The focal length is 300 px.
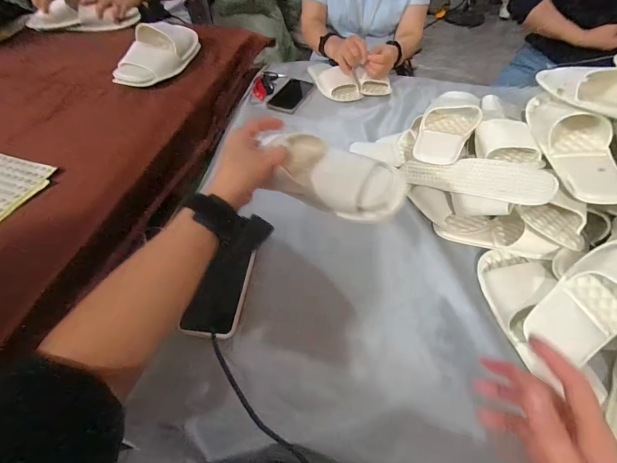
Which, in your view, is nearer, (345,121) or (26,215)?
(26,215)

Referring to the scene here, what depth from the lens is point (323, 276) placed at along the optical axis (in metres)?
0.488

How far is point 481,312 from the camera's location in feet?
1.410

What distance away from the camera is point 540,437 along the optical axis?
23.4 cm

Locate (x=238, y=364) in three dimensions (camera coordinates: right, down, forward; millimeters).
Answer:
(-92, 174, 388)

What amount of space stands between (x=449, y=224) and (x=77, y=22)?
39.34 inches

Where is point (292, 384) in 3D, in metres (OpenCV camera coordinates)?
(-0.020, 0.197, 0.382)

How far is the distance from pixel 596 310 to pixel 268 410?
1.436 ft

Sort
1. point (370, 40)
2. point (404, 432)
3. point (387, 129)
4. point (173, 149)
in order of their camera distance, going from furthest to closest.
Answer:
point (370, 40)
point (387, 129)
point (173, 149)
point (404, 432)

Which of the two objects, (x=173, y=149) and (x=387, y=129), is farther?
(x=387, y=129)

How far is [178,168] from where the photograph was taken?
1.790 feet

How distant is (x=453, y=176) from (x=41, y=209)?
635 mm

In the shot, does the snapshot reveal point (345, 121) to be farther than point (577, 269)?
Yes

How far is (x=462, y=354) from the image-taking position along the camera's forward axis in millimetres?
396

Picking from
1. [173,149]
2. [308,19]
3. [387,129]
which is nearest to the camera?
[173,149]

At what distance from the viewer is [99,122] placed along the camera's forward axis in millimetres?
575

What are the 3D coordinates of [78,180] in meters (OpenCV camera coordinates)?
(-0.377, -0.083, 0.487)

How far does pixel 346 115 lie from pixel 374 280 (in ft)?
1.501

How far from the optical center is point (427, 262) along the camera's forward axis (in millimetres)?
484

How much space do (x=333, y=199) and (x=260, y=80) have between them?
60.9 centimetres

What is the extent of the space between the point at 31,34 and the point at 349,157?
92.0cm

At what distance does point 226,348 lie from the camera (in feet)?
1.305

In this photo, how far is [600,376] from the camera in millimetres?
383
